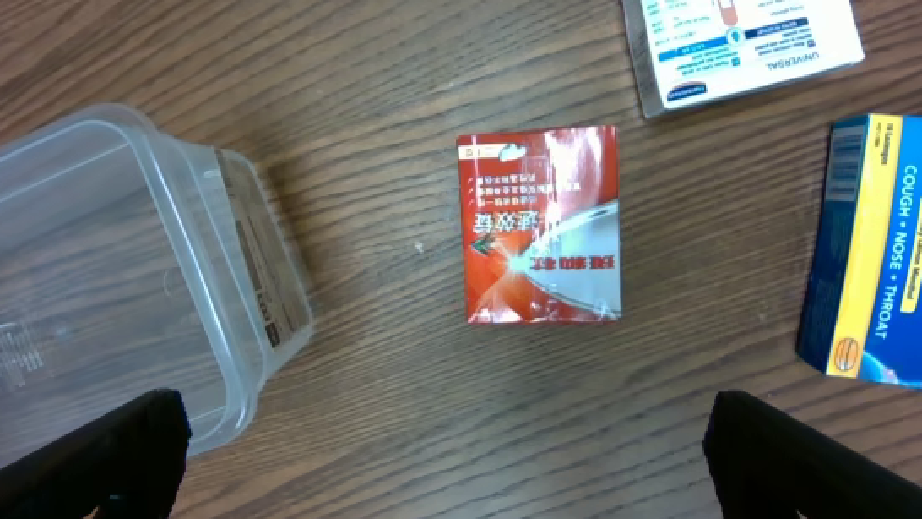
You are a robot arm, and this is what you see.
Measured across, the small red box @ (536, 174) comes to 6.8 centimeters.
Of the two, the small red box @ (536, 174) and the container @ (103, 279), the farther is the container.
